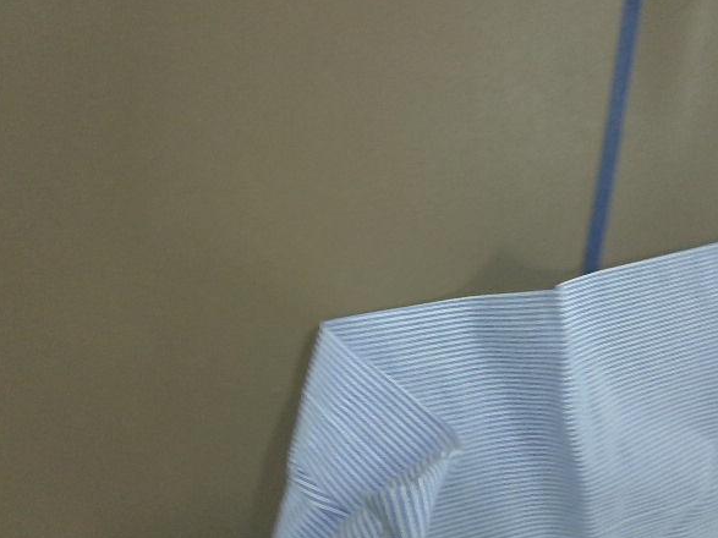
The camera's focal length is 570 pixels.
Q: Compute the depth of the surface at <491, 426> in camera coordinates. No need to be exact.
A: 26 centimeters
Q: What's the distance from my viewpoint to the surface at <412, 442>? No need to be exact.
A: 22 centimeters
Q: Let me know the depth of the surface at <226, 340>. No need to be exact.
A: 24 centimeters
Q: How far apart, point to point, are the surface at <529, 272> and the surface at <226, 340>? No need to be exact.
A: 15 centimeters
